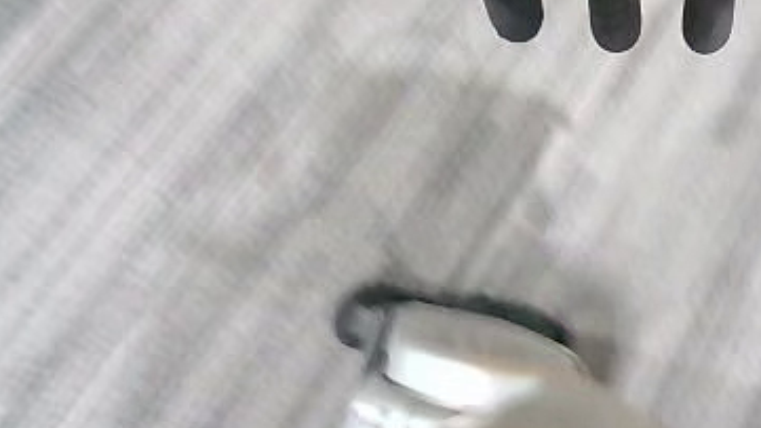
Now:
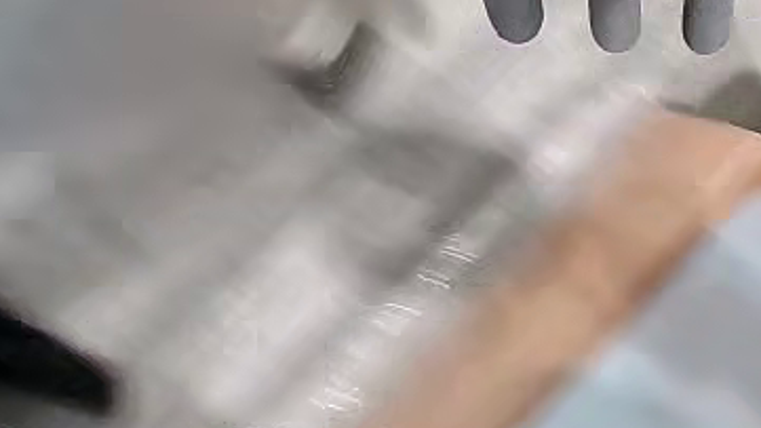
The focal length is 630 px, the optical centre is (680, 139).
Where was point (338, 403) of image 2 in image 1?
out of view
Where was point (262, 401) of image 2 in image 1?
out of view
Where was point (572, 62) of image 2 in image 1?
[756, 315]
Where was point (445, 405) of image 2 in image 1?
out of view
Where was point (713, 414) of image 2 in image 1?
out of view
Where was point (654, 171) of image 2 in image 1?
out of view
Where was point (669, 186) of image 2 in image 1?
out of view
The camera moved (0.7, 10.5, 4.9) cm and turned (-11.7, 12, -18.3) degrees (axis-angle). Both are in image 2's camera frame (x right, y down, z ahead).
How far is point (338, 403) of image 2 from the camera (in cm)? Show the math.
Same point in image 1: out of view, so can't triangulate
Estimated depth ≈ 51.0 cm
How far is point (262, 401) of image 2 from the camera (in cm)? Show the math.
Same point in image 1: out of view, so can't triangulate
Estimated depth ≈ 48.0 cm
